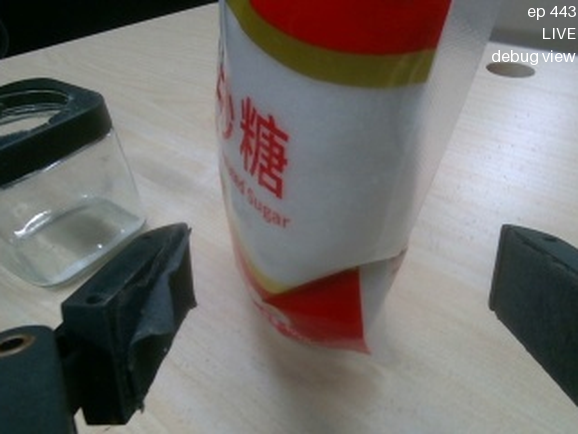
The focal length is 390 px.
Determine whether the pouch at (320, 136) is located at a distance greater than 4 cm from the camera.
yes

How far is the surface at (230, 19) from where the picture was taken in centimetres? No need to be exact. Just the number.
10

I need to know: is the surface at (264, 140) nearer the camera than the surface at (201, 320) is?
yes

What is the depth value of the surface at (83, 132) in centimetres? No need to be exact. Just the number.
18

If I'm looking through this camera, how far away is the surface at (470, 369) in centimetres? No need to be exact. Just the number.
16

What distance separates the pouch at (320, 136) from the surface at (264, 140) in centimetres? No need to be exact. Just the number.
2

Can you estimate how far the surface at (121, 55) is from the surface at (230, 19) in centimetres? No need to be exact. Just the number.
49

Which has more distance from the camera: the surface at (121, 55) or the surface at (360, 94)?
surface at (121, 55)

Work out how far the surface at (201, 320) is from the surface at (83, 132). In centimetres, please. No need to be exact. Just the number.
10

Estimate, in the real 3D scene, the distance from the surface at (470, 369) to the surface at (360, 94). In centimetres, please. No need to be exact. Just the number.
14

